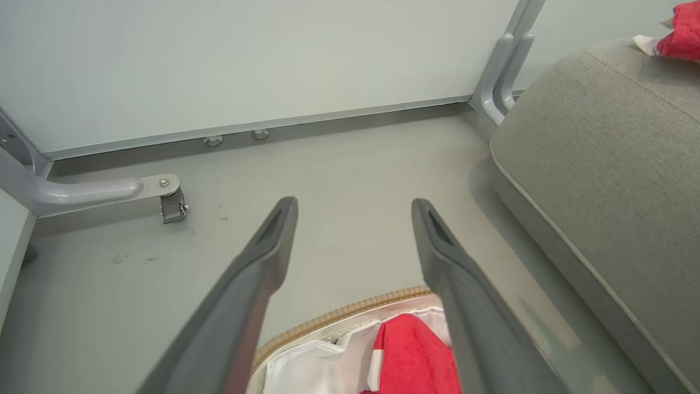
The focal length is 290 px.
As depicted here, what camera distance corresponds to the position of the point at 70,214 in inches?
19.15

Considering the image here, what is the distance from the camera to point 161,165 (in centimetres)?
58.1

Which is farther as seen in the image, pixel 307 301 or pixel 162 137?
pixel 162 137

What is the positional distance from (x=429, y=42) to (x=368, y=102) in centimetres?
17.3

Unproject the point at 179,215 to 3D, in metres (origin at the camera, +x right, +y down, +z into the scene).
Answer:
(-0.282, 0.030, 0.464)

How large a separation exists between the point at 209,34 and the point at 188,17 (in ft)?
0.115

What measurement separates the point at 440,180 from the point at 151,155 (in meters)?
0.636

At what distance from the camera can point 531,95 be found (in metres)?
0.453

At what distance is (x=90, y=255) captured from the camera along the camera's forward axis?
450mm

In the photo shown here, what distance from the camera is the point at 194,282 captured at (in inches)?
17.54

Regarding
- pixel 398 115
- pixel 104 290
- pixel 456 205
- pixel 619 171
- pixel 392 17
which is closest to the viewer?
pixel 619 171

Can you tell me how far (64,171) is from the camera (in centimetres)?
54.1

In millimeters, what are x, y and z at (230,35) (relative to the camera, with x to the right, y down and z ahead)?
(-189, -258, 437)

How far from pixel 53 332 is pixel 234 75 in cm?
47.7

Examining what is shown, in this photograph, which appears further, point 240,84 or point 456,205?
point 456,205

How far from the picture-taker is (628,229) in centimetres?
34.8

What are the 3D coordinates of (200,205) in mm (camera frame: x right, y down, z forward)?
(-283, 15, 534)

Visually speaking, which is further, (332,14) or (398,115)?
(398,115)

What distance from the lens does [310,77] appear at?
54.3 centimetres

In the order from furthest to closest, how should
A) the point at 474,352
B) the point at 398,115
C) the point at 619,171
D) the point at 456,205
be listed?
1. the point at 398,115
2. the point at 456,205
3. the point at 619,171
4. the point at 474,352

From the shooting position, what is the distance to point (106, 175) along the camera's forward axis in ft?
1.799

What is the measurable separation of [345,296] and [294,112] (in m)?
0.381

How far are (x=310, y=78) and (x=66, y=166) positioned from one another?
0.531m
